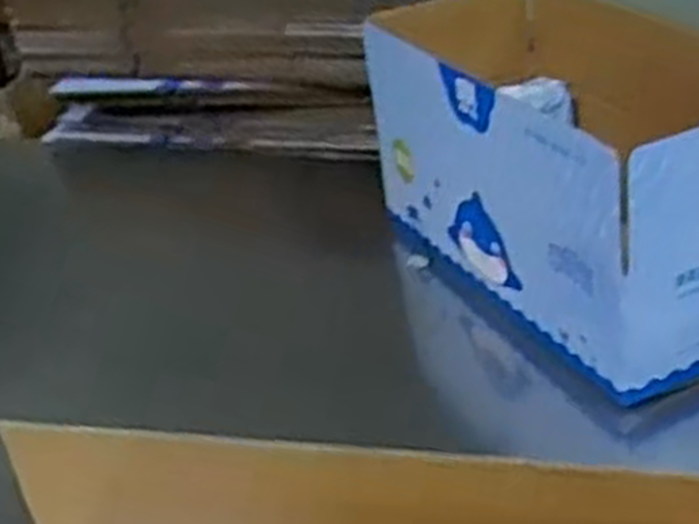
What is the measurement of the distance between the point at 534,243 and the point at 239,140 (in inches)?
33.57

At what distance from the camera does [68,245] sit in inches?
69.61

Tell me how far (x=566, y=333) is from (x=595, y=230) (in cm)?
14.0

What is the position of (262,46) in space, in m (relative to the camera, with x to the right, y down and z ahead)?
(-0.118, -0.298, 1.554)

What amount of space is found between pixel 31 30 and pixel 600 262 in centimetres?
115.3

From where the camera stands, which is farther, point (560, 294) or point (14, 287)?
point (14, 287)

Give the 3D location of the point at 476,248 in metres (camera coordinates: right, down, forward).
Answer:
(0.122, -0.013, 1.028)

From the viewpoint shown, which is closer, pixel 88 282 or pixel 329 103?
pixel 329 103

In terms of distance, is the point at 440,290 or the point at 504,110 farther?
the point at 440,290

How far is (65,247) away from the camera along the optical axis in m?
1.77

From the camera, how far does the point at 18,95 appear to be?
2.43 m

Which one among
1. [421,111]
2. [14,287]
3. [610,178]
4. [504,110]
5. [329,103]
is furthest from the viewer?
[14,287]

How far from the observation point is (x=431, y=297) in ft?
3.81

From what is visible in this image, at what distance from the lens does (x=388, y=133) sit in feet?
3.75

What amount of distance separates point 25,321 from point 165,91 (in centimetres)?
44.8

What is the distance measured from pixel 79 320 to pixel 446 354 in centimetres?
83.2

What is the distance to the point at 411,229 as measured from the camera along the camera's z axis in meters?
1.15

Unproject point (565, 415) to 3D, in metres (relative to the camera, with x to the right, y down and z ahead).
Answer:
(0.193, 0.136, 0.936)

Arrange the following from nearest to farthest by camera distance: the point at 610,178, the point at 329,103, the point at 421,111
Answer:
the point at 610,178, the point at 421,111, the point at 329,103

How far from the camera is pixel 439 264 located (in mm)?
1117

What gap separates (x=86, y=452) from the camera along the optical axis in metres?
0.41

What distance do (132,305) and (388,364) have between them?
43.0 centimetres

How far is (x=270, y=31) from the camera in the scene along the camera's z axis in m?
1.53
